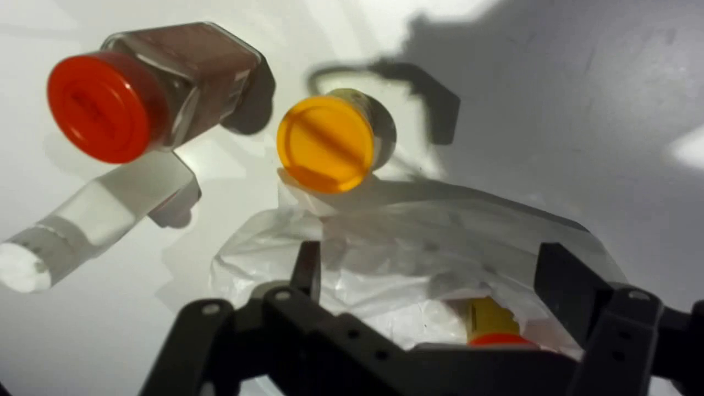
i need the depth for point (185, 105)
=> 6.8 in
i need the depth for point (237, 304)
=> 8.8 in
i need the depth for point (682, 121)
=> 8.4 in
